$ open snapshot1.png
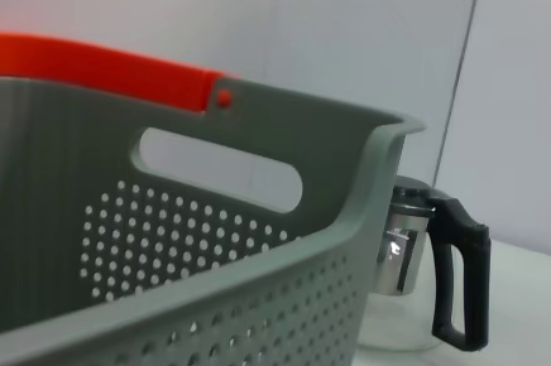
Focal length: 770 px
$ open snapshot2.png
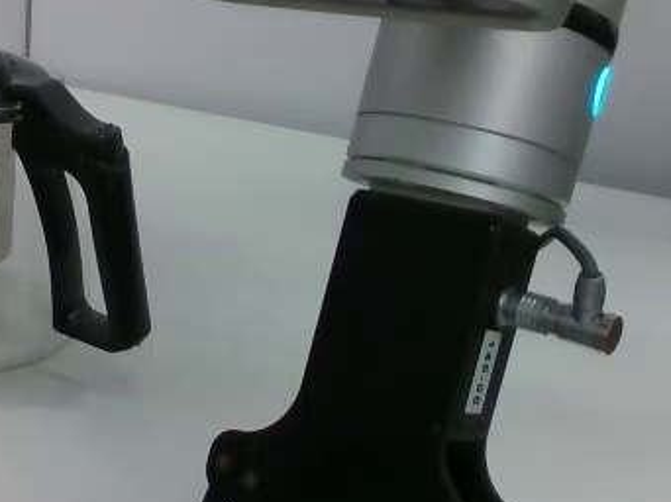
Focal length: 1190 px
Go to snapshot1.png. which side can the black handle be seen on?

right

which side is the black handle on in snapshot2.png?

left

